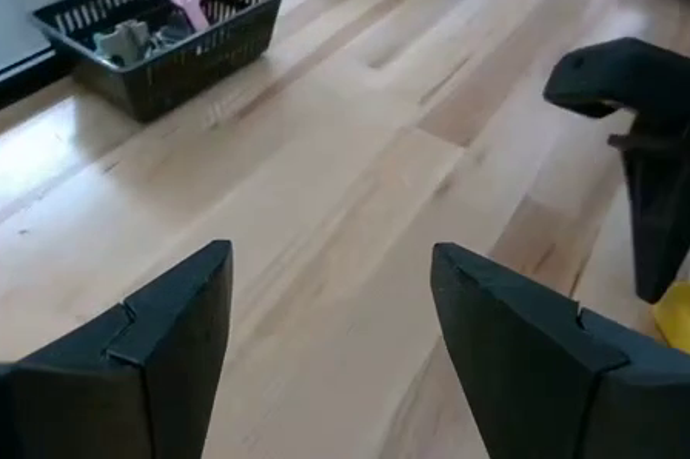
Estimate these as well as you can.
**Is 13 inches more than the distance from the fingertips to the black basket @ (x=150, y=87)? Yes or no?**
Yes

